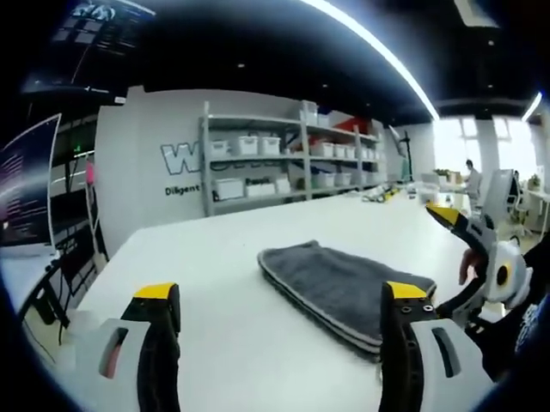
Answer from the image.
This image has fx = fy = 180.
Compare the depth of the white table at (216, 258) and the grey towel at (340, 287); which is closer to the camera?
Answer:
the grey towel
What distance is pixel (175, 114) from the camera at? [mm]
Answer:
2441 millimeters
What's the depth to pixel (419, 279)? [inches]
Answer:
9.2 inches
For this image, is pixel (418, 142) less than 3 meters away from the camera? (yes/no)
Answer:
no
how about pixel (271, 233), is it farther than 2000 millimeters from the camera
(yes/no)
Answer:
no
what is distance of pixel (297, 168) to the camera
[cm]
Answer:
373.3 centimeters
